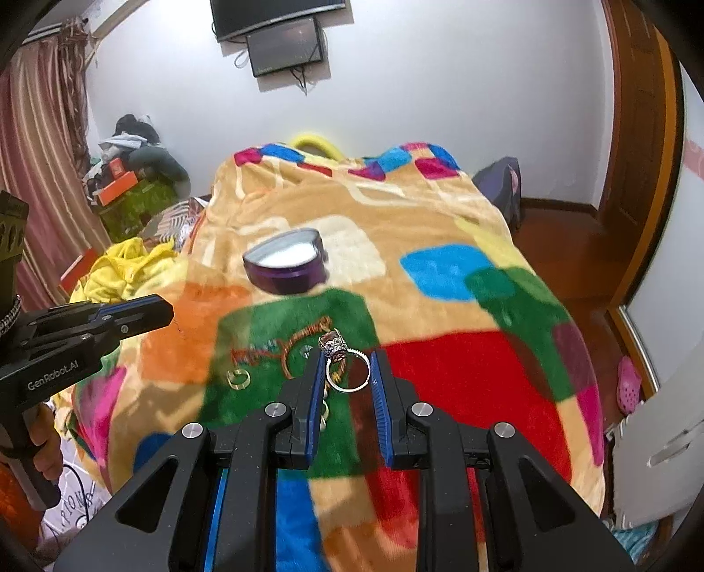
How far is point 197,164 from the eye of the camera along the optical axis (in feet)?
4.928

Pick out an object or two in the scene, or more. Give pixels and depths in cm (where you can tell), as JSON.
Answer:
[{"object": "open heart-shaped purple box", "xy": [286, 264], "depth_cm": 28.0}, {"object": "silver ring", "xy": [348, 372]}]

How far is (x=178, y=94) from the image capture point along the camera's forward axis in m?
1.144

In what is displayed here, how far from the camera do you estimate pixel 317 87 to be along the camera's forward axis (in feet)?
3.835

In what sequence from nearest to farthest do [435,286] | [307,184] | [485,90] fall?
1. [435,286]
2. [307,184]
3. [485,90]

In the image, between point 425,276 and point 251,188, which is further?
point 251,188

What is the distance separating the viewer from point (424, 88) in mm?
1114

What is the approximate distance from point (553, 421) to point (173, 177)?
2086 mm

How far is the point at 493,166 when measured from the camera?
123.0 cm

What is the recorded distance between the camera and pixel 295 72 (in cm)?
110.7

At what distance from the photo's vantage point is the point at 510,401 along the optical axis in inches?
6.04

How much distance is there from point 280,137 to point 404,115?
72.7cm

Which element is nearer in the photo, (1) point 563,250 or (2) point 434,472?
(2) point 434,472

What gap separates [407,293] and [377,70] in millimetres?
1435

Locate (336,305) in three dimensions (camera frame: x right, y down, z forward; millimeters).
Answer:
(-6, 13, 252)

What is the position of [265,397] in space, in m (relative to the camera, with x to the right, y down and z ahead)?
(-0.059, 0.080, 0.188)

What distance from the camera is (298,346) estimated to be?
0.739 ft

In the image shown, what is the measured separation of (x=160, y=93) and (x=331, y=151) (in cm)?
128.1
